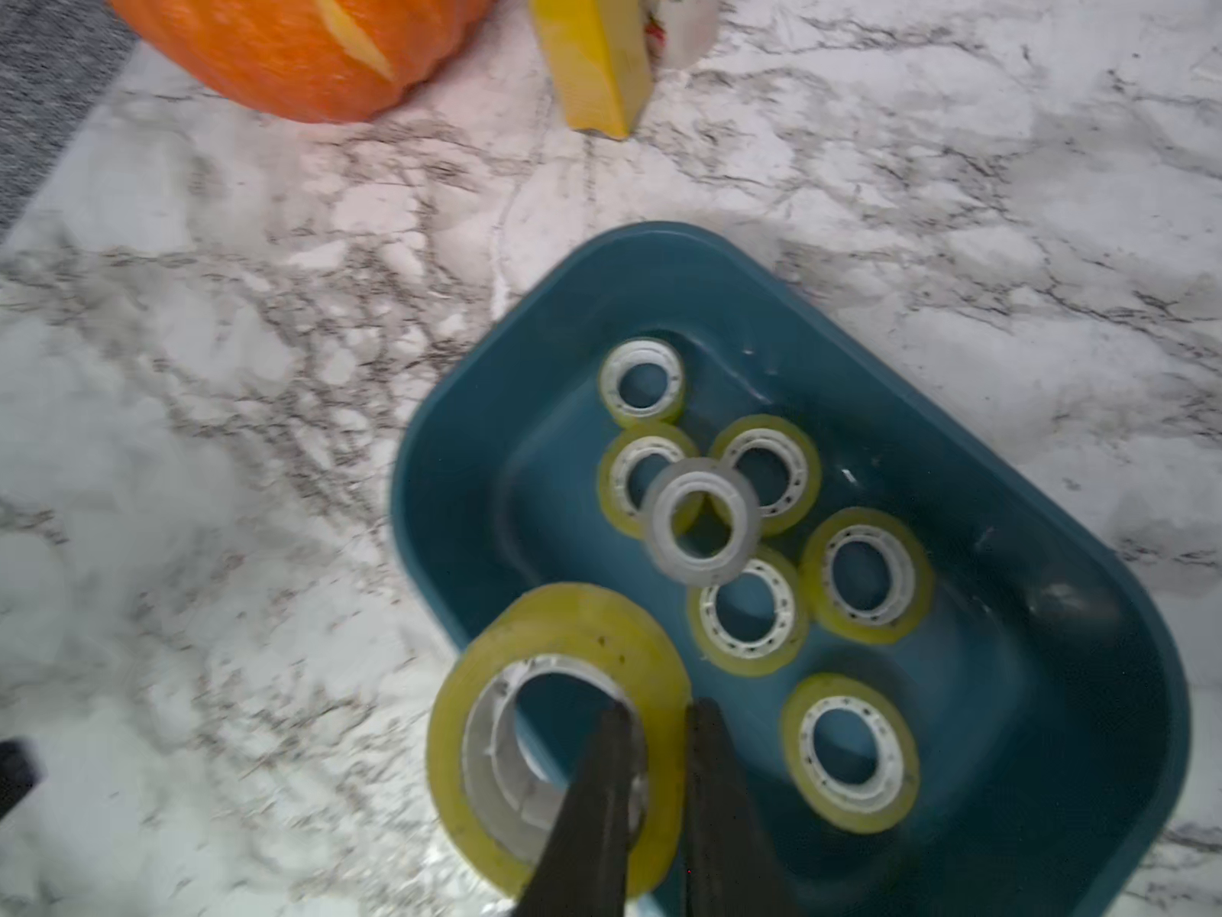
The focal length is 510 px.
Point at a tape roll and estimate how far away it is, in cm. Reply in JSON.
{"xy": [865, 807], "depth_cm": 18.5}
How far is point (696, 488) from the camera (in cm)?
21.1
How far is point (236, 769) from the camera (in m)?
0.238
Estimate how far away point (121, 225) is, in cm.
34.1
